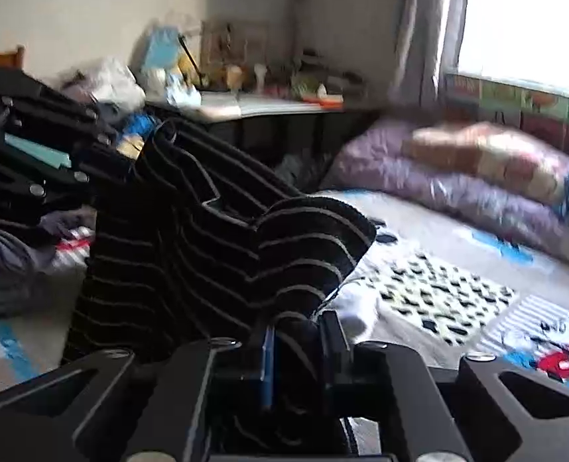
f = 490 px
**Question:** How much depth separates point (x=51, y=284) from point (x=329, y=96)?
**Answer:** The gap is 1.095 m.

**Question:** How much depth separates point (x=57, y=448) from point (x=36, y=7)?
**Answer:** The gap is 1.506 m.

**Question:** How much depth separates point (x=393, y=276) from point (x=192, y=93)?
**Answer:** The gap is 0.707 m.

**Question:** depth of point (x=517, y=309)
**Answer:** Roughly 0.895 m from the viewpoint.

